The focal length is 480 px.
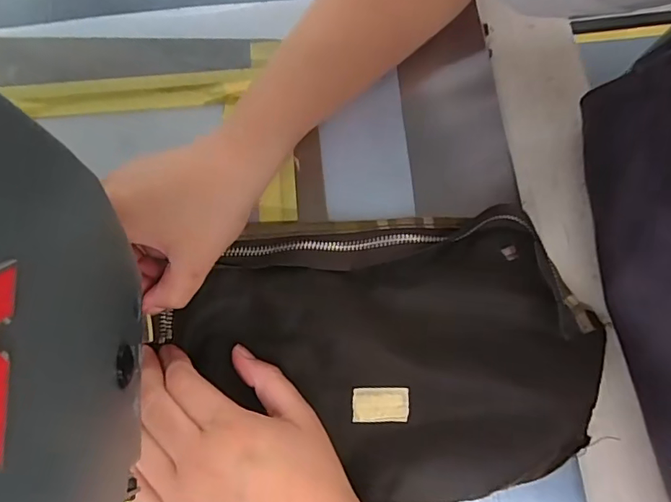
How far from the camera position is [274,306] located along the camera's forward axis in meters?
0.280

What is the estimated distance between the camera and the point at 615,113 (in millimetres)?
261

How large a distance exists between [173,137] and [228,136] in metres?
0.092

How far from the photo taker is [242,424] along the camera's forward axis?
227 mm

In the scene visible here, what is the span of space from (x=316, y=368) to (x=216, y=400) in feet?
0.215

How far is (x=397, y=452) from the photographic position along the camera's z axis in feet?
0.864

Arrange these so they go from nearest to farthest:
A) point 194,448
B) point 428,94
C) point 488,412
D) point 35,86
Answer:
1. point 194,448
2. point 488,412
3. point 35,86
4. point 428,94

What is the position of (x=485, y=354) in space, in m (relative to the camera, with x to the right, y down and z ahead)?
(0.082, 0.057, 0.273)

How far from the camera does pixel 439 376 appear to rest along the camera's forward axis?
27.0 centimetres

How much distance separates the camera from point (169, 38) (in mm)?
332

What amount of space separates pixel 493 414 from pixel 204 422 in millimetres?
149

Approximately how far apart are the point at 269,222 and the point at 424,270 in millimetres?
100

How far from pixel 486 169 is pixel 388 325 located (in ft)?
0.536

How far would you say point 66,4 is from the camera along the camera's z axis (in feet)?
1.125

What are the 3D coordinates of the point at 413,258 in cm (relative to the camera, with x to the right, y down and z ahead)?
(4.5, 0.5, 28.8)

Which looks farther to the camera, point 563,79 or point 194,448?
point 563,79

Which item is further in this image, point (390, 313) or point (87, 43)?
point (87, 43)

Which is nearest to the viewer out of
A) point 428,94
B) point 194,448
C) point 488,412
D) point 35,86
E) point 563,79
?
point 194,448

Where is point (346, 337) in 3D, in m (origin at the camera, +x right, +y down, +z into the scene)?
(0.006, 0.050, 0.279)

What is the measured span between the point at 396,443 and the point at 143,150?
0.242 m

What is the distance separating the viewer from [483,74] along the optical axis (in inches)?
15.08

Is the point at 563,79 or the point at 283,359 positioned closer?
the point at 283,359

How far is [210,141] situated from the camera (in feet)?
0.809
